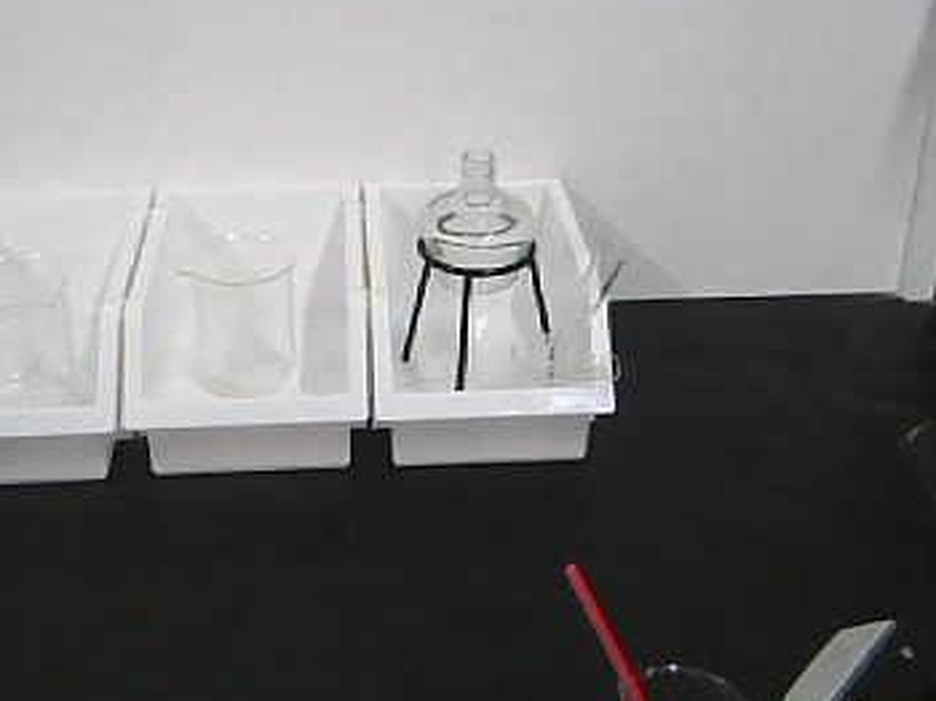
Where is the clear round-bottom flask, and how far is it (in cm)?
(474, 239), 90.2 cm
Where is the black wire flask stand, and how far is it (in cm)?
(463, 314), 103.2 cm
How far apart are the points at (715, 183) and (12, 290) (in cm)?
55.2
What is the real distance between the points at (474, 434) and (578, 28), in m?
0.318
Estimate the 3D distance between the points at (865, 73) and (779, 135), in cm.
7.9
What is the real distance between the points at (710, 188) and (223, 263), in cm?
38.5
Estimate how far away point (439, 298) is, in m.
1.046
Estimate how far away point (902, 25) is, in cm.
100.3
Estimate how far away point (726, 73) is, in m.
0.998
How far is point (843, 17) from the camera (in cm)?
99.6
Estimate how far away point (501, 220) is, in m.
0.900
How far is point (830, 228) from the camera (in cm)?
106.2
